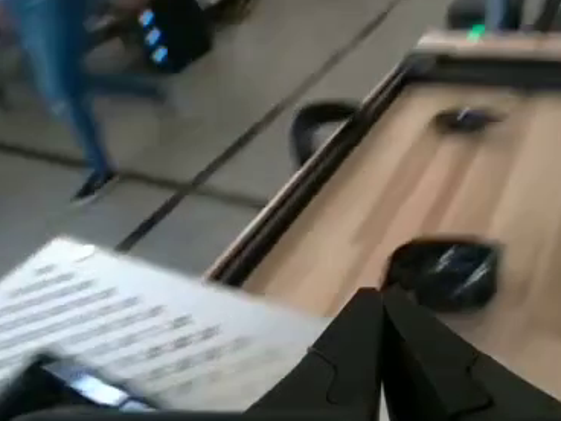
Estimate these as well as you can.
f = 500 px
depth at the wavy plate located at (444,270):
37 cm
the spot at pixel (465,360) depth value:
7 cm
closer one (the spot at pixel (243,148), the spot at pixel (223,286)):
the spot at pixel (223,286)
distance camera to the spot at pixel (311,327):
19 cm
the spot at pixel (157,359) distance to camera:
20 cm
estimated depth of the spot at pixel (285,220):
50 cm
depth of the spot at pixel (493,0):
154 cm
